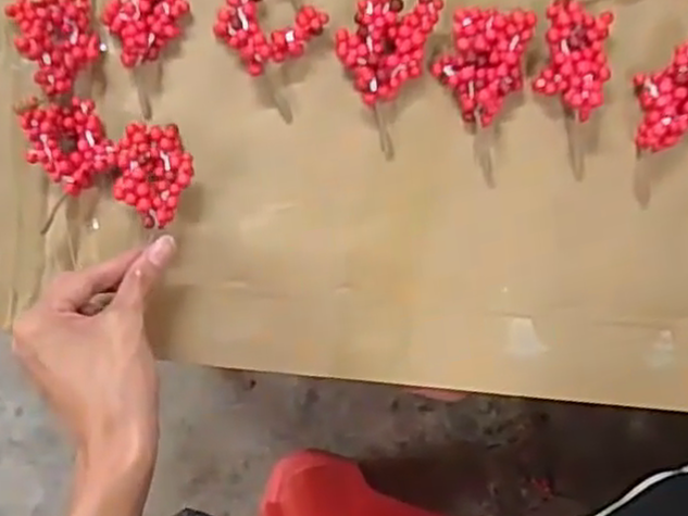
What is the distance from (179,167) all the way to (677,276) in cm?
29.4

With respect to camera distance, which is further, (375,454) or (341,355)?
(375,454)

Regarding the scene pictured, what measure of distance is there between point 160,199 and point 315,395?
1.757 feet

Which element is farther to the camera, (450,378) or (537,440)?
(537,440)

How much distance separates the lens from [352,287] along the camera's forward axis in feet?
1.626

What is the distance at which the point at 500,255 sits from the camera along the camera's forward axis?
19.65 inches

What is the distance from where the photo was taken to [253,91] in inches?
19.59

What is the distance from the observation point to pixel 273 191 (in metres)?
0.497

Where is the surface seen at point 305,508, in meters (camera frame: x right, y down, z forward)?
(-0.040, 0.257, 0.803)

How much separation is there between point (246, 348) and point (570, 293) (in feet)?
0.623

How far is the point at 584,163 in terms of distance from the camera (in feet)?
1.661

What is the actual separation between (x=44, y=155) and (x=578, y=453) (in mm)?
738

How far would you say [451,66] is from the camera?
498 millimetres

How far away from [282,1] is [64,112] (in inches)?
5.69

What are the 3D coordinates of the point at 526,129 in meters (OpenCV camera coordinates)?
(0.099, -0.070, 0.505)

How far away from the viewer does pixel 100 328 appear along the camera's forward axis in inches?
16.13

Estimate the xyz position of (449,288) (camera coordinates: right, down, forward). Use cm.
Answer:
(5.9, 2.1, 49.9)

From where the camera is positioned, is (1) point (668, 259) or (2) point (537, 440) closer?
(1) point (668, 259)

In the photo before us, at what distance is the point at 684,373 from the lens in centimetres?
50.6

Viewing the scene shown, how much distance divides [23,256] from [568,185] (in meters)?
0.326

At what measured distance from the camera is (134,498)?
38.2cm
